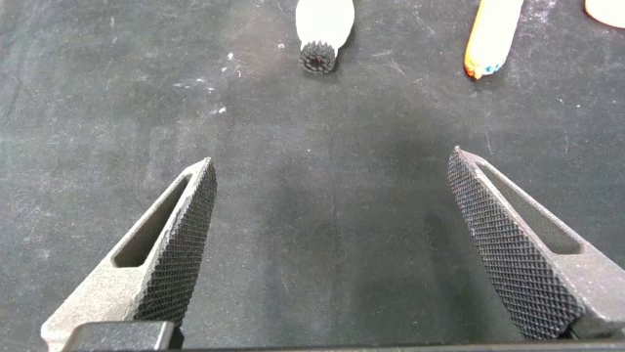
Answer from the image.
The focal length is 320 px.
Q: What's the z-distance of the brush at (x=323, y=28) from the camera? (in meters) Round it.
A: approximately 0.22 m
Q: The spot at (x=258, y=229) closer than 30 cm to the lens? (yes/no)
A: yes
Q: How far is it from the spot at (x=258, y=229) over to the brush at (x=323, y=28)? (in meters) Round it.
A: approximately 0.14 m
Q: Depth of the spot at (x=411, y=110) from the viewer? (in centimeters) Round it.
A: approximately 22 cm
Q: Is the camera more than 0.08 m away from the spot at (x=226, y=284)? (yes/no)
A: yes
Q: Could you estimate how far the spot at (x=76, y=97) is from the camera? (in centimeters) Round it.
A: approximately 23 cm
